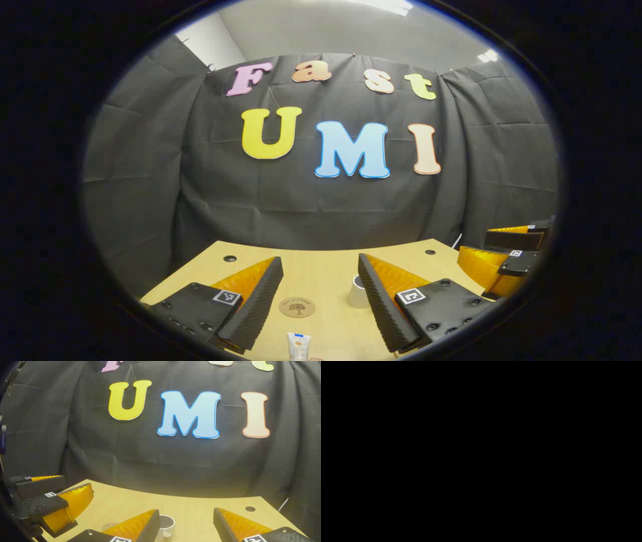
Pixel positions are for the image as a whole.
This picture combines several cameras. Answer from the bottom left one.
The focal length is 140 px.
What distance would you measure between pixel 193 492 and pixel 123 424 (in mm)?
641

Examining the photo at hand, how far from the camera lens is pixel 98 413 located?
2.896ft

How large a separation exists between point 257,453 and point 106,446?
965 millimetres

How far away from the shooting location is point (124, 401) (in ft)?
2.700

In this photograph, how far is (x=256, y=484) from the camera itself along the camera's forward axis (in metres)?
0.621

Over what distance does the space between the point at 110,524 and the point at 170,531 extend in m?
0.249

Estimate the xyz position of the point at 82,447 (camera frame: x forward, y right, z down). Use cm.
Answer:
(88.0, -59.8, -3.0)

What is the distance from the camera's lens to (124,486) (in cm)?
87.3

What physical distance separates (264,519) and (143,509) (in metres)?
0.546

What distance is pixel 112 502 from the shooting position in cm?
58.5

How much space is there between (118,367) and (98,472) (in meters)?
0.916

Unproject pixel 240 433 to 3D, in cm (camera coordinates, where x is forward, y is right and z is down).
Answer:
(63.0, 43.1, -11.0)

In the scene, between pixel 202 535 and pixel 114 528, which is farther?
pixel 202 535

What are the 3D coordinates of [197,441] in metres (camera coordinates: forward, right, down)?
(0.709, 0.198, -0.063)

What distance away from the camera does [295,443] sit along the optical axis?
1.654 feet

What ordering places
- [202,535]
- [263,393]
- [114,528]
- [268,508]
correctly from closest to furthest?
[114,528] → [202,535] → [268,508] → [263,393]

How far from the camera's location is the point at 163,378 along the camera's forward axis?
2.417 feet

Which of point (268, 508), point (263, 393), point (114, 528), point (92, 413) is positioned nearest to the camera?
point (114, 528)

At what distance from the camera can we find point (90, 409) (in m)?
0.889

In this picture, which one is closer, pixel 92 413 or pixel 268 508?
pixel 268 508

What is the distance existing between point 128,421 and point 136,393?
20.9 centimetres

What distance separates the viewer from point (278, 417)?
53.4cm

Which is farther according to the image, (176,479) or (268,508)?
(176,479)
